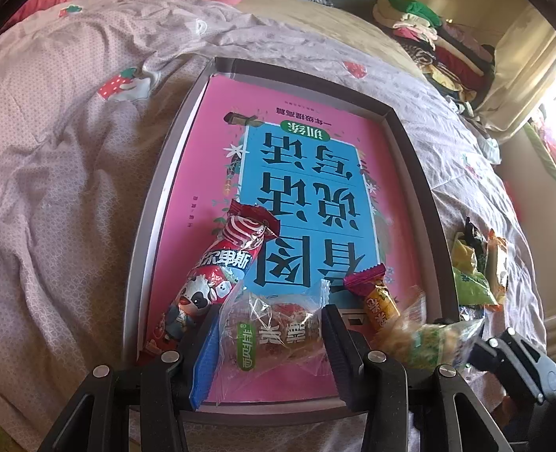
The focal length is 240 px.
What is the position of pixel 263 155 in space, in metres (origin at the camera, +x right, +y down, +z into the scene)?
(-0.012, -0.059, 0.198)

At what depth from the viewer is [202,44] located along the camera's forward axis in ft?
0.971

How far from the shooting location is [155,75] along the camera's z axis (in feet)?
0.707

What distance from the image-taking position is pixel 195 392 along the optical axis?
0.199 feet

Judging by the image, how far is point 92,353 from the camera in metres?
0.094

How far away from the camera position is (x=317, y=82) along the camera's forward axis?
0.811 ft

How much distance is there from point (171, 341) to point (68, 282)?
8.5cm

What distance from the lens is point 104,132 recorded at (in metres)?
0.164

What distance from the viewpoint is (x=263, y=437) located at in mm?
105

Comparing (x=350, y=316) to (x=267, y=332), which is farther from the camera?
(x=350, y=316)

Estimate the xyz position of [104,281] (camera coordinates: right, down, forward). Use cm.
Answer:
(-10.4, 3.1, 11.7)

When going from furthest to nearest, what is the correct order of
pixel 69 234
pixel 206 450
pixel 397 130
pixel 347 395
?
pixel 397 130 > pixel 69 234 > pixel 206 450 > pixel 347 395

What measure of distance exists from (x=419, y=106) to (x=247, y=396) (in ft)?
1.798

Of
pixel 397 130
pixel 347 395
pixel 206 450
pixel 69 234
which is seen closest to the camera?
pixel 347 395

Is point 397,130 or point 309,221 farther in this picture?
point 397,130

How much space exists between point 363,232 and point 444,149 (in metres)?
0.292

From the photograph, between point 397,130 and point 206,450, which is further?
point 397,130

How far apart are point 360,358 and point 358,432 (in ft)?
0.375

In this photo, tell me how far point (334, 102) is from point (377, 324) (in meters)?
0.244

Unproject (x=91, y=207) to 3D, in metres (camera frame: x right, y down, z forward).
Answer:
(-0.133, -0.016, 0.137)

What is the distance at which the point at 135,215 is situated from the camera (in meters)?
0.141

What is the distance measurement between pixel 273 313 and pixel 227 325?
0.022m

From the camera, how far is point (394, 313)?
142 millimetres
